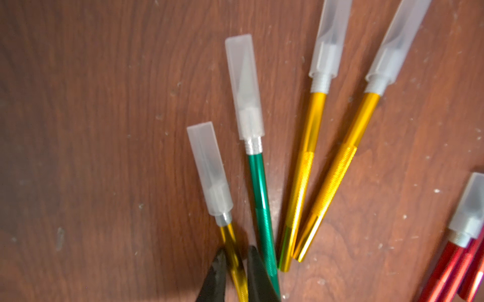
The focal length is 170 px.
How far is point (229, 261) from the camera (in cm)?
9.2
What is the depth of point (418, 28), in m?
0.081
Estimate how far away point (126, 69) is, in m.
0.074
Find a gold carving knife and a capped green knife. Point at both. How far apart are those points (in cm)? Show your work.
Gold carving knife: at (230, 237), depth ≈ 9.0 cm
Capped green knife: at (259, 188), depth ≈ 8.5 cm
Offset across the image ≈ 2.9 cm
Depth offset = 9.0 - 8.5 = 0.5 cm
Total distance = √(offset across the image² + depth offset²) = √(2.9² + 0.5²) = 2.9 cm
